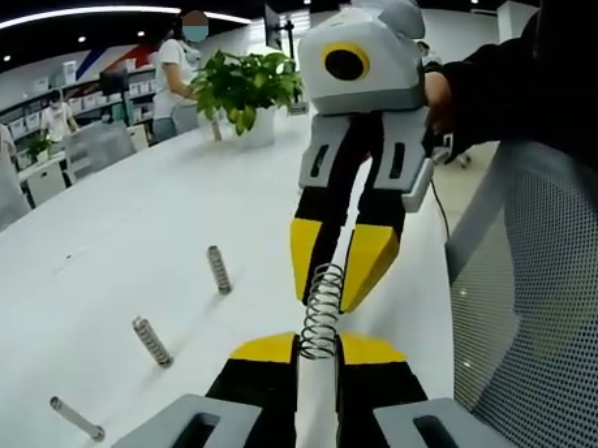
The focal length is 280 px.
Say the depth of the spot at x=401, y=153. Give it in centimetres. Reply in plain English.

15 centimetres.

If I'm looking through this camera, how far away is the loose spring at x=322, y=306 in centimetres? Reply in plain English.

Looks like 14 centimetres.

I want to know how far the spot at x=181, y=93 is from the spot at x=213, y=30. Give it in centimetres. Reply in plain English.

They're about 543 centimetres apart.

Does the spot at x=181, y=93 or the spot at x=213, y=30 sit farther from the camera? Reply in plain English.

The spot at x=213, y=30, I'd say.

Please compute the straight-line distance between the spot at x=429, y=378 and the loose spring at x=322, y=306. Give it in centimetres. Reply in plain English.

It comes to 13 centimetres.

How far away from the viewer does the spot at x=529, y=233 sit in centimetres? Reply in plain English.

Estimated at 19 centimetres.

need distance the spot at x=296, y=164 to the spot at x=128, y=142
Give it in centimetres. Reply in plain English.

Looks like 217 centimetres.

